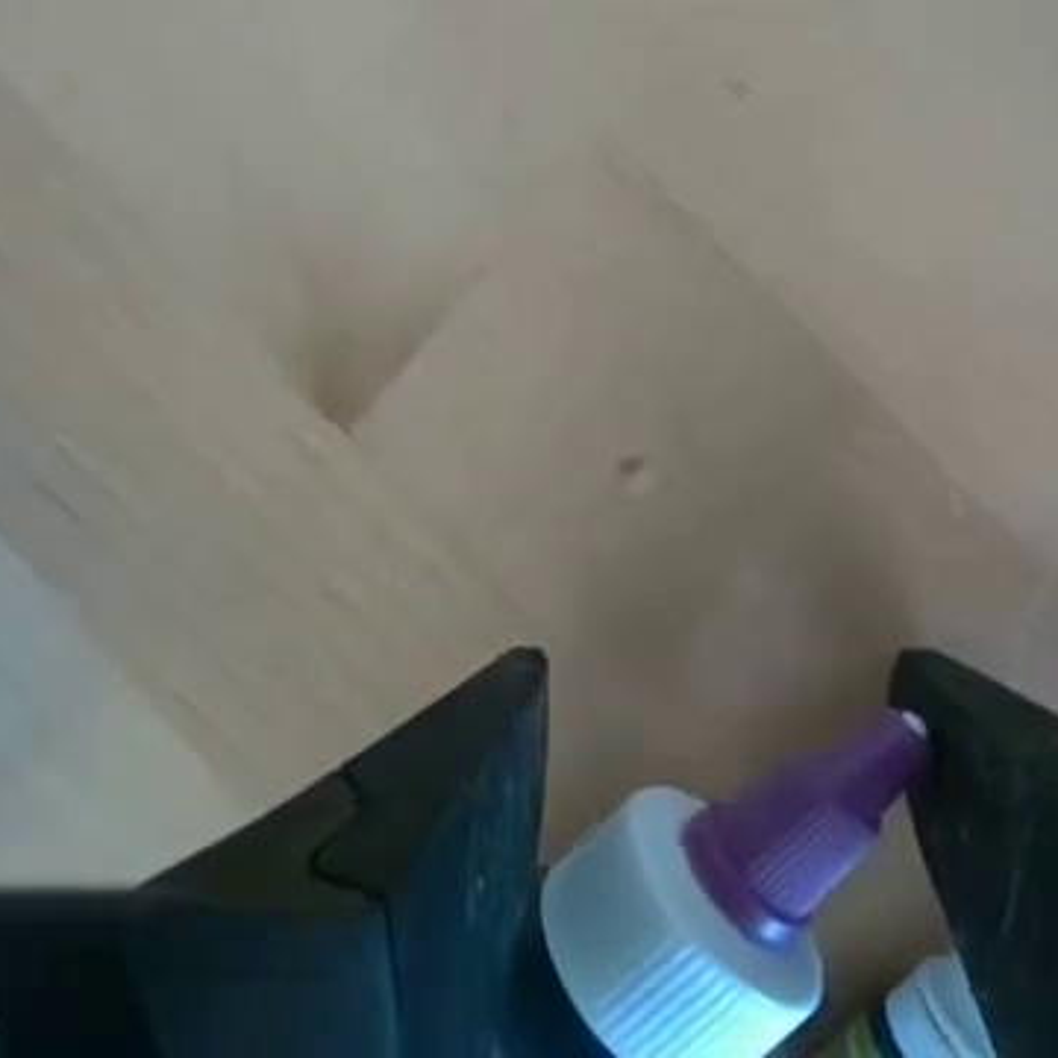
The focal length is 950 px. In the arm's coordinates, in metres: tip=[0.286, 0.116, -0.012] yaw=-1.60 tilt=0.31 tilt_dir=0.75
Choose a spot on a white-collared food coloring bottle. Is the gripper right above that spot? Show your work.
White-collared food coloring bottle: at (718, 886)
Where the gripper would land: (730, 686)
Error right in the picture ≈ 0.003 m
Error up in the picture ≈ -0.008 m
Picture right, in the arm's axes = (cos(yaw), sin(yaw)) = (cos(-1.60), sin(-1.60)) = (-0.029, -1.000)
Picture up, in the arm's axes = (-sin(yaw), cos(yaw)) = (1.000, -0.029)
Move = error right × picture right + error up × picture up = 0.003 × (-0.029, -1.000) + (-0.008) × (1.000, -0.029) = (-0.008, -0.003) m
Target = tip + move = (0.286, 0.116) + (-0.008, -0.003) = (0.278, 0.113) m
Length of the move = √((-0.008)² + (-0.003)²) = 0.009 m
Lined up (within 0.02 m)? 0.009 < 0.02, so yes
